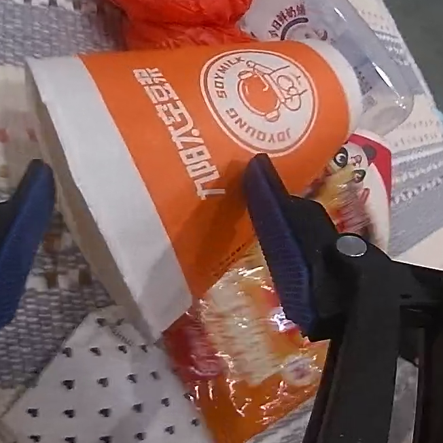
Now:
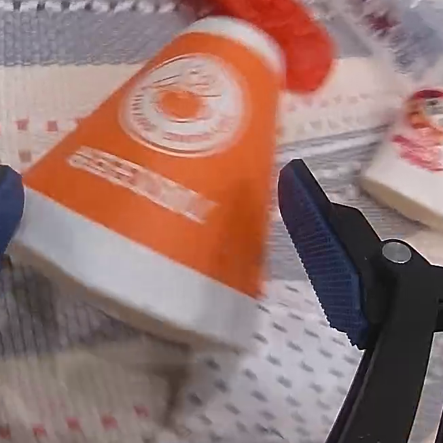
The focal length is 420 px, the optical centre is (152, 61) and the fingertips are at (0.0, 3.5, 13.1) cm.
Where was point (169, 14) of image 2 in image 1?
[44, 9]
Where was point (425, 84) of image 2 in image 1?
[353, 125]
